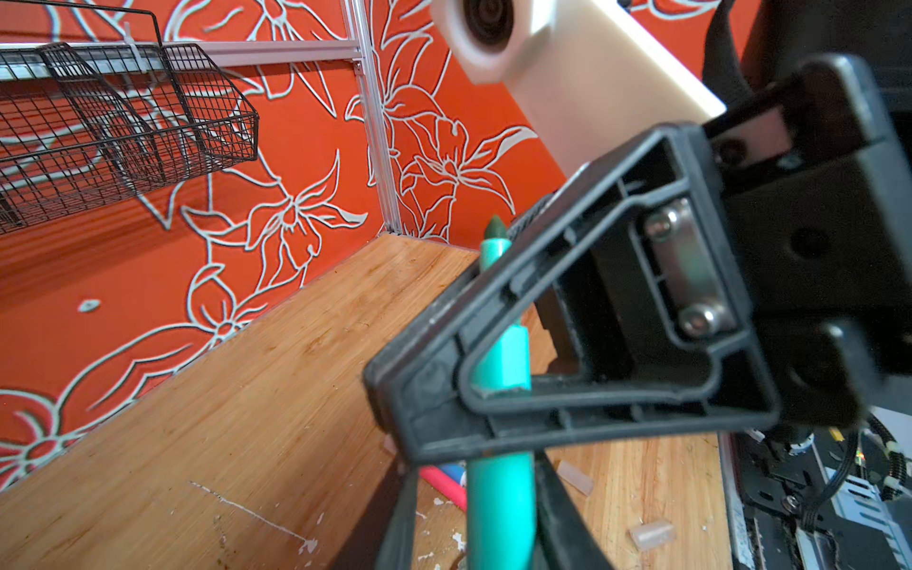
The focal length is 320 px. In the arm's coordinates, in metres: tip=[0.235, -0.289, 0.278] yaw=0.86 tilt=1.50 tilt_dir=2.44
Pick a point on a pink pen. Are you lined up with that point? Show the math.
Pink pen: pixel (444, 486)
Spot straight below the gripper: (461, 458)
Offset right in the picture ~ -0.040 m
Offset up in the picture ~ 0.125 m, after correcting for the viewing angle (in raw pixels, the point is below the landing spot)
Picture right, in the arm's axes = (cos(yaw), sin(yaw)) = (cos(0.86), sin(0.86)) = (0.652, 0.758)
Picture up, in the arm's axes = (-sin(yaw), cos(yaw)) = (-0.758, 0.652)
Move = offset right * picture right + offset up * picture up = -0.040 * (0.652, 0.758) + 0.125 * (-0.758, 0.652) = (-0.121, 0.051) m
New position = tip + move = (0.235, -0.289) + (-0.121, 0.051) = (0.114, -0.238) m
Distance to move = sqrt((-0.121)**2 + 0.051**2) = 0.131 m
Lined up (within 0.02 m)? 0.131 >= 0.02, so no
